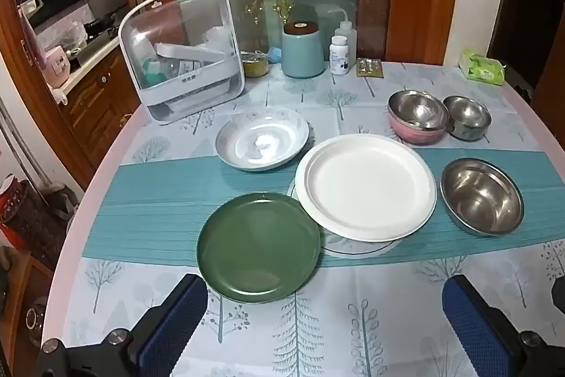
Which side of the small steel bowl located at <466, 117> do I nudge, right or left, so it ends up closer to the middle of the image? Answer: right
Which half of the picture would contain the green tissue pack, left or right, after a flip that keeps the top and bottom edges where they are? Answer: left
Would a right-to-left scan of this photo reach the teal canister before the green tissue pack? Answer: no
